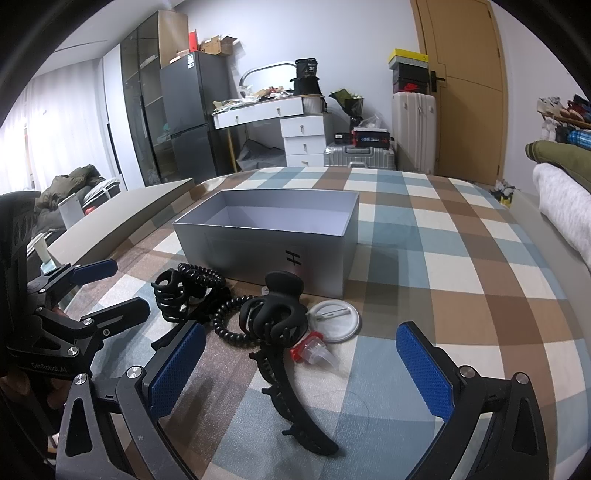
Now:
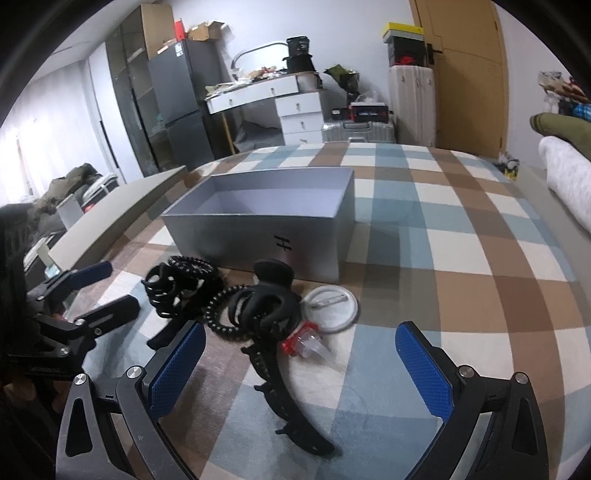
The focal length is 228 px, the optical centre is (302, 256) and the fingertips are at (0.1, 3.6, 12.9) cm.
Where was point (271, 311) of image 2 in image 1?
[280, 319]
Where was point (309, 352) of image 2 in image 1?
[316, 358]
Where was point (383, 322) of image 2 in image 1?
[383, 334]
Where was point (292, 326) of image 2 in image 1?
[300, 334]
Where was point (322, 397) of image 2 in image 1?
[326, 401]
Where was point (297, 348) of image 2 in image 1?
[304, 355]
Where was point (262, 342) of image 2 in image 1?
[270, 348]
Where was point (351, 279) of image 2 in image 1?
[354, 295]
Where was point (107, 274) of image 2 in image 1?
[112, 273]
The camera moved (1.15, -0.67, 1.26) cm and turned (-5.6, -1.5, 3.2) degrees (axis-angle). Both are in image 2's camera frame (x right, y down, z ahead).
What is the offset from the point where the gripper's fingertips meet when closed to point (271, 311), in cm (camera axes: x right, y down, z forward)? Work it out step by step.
Match in image 1: (280, 319)
Lens distortion: small
Corrected for the turn = (280, 319) rotated by (5.6, 1.5, -3.2) degrees = (289, 296)
Parallax in x = 289 - 271 = 18 px
Pixels from centre = 289 - 302 = -13 px
Depth = (focal length * move right - pixels from centre * move ahead) / parallax = (228 * 1.15 - (-13) * 1.26) / 18 = (262.2 - (-16.38)) / 18 = 278.58 / 18 = 15.5 cm
Right of the camera = (x - centre x) * depth / focal length = (271 - 302) * 15.5 / 228 = -2.1 cm
Down from the camera = (y - centre y) * depth / focal length = (311 - 256) * 15.5 / 228 = 3.7 cm
From the fingertips = (right, down, depth) - fingertips = (-2.1, 3.7, 15.5) - (0.1, 3.6, 12.9) = (-2.2, 0.1, 2.6) cm
Would the fingertips close on that exact spot? no
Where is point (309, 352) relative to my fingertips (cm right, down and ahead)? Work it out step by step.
Match in image 1: (316, 358)
Lens distortion: too large to triangulate
Depth: about 13.2 cm
Right of the camera: about 0.5 cm
Down from the camera: about 5.9 cm
From the fingertips = (right, down, depth) - fingertips = (0.5, 5.9, 13.2) - (0.1, 3.6, 12.9) = (0.4, 2.3, 0.3) cm
Would the fingertips close on that exact spot? no
